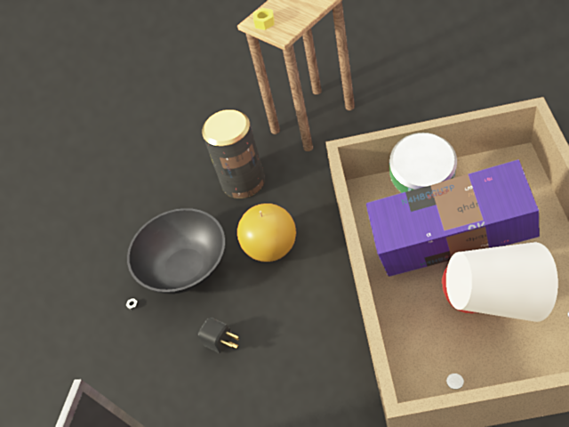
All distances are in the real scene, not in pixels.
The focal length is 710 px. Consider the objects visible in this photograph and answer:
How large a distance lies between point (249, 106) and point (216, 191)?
18.0 cm

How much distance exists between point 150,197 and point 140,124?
0.165m

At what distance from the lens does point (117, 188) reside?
3.610 feet

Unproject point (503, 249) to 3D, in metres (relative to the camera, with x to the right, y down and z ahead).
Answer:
(0.238, 0.039, 0.775)

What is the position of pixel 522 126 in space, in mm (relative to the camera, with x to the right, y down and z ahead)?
(329, -120, 989)

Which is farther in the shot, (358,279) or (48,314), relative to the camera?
(48,314)

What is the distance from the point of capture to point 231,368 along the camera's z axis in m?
0.881

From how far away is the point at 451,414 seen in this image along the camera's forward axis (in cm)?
74.9

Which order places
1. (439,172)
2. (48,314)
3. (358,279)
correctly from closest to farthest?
(358,279) < (439,172) < (48,314)

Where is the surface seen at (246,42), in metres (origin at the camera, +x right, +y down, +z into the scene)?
(-0.067, -0.303, 1.265)

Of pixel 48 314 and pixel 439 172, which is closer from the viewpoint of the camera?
pixel 439 172

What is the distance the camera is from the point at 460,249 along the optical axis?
852 millimetres

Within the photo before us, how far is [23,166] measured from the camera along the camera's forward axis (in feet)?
3.820

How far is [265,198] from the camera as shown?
1.038 metres

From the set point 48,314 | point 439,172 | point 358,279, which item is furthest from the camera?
point 48,314

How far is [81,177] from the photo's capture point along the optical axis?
112.7cm

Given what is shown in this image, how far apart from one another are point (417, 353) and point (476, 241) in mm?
150

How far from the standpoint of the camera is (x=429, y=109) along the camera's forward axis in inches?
42.99

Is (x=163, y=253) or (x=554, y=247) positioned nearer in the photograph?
(x=554, y=247)

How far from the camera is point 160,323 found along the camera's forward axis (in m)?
0.938

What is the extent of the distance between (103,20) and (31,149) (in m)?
0.333

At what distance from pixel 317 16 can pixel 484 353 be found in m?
0.475

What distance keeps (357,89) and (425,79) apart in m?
0.108
